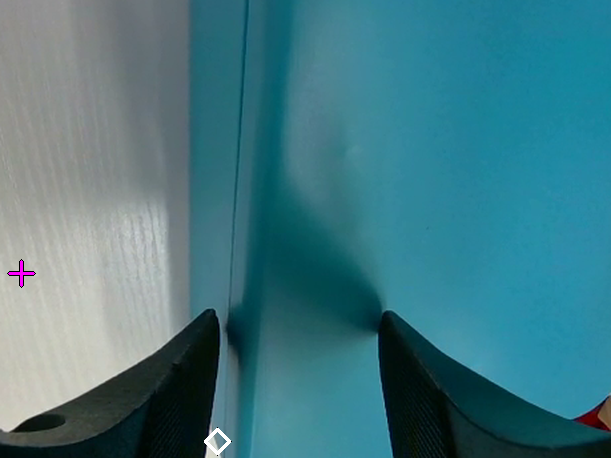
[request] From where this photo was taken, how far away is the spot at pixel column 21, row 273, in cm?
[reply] About 16.5 centimetres from the camera.
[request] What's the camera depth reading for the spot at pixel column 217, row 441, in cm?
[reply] It's roughly 16.5 centimetres from the lens.
